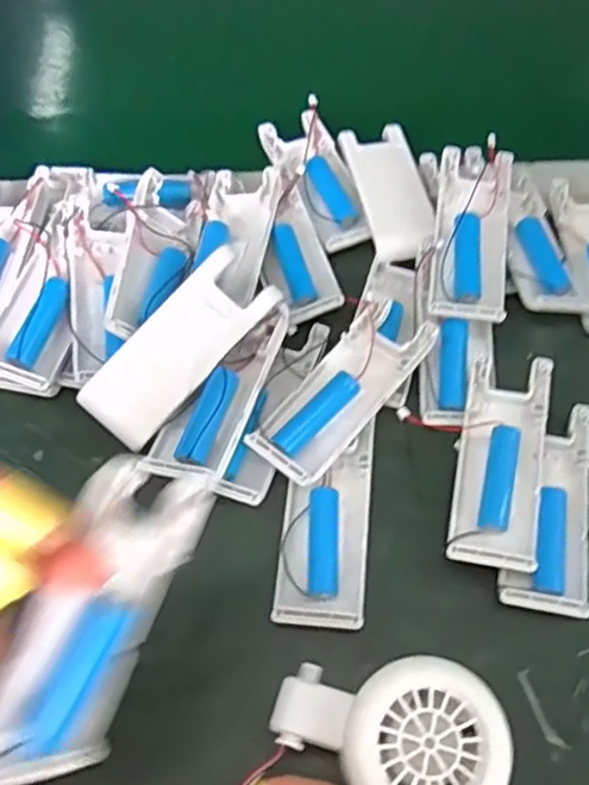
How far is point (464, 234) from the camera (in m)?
0.37
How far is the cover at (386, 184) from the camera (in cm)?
42.3
